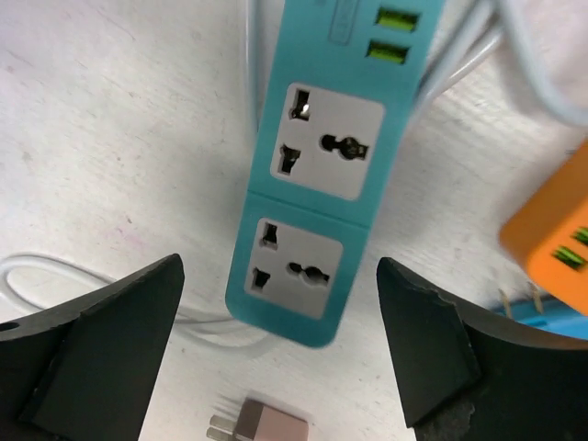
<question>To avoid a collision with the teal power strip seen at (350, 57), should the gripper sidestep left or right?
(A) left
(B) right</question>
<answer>A</answer>
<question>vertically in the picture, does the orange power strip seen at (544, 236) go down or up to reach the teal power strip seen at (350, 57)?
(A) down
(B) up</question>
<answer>B</answer>
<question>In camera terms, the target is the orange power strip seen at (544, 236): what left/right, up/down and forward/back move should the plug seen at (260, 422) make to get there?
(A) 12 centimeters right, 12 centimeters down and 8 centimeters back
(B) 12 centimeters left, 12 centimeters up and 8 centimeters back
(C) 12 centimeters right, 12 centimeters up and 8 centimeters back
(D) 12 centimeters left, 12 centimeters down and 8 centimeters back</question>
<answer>C</answer>
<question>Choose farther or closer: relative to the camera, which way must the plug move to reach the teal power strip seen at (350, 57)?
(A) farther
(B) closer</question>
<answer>B</answer>
